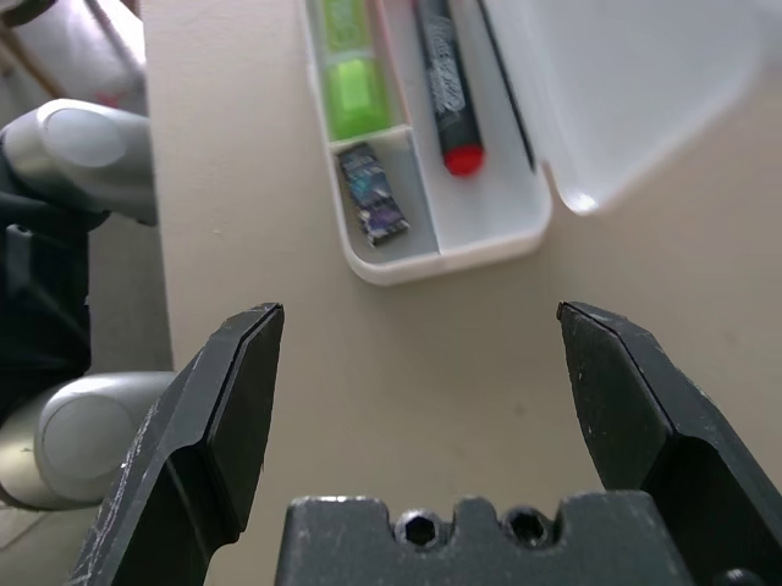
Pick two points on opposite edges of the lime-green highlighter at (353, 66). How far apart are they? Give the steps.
Actual size ≈ 2.5 cm
Opposite edges: (326, 70), (379, 64)
Size in pixels = √((379 − 326)² + (70 − 64)²) = 53 px
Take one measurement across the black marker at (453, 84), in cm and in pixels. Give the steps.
Actual size ≈ 1.6 cm
Opposite edges: (430, 90), (467, 82)
Size in pixels = √((467 − 430)² + (90 − 82)²) = 38 px
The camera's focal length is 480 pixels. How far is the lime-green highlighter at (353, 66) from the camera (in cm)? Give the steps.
Depth = focal length × actual size / size in pixels = 480 × 2.5 / 53 = 22.6 cm
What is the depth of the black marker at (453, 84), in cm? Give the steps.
Depth = focal length × actual size / size in pixels = 480 × 1.6 / 38 = 20.2 cm
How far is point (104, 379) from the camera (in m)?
0.354
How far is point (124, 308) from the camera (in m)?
1.094
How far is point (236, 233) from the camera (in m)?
0.222
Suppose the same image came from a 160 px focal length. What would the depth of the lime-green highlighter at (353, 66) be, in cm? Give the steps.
Depth = focal length × actual size / size in pixels = 160 × 2.5 / 53 = 7.5 cm
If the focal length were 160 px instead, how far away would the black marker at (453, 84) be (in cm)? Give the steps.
Depth = focal length × actual size / size in pixels = 160 × 1.6 / 38 = 6.7 cm
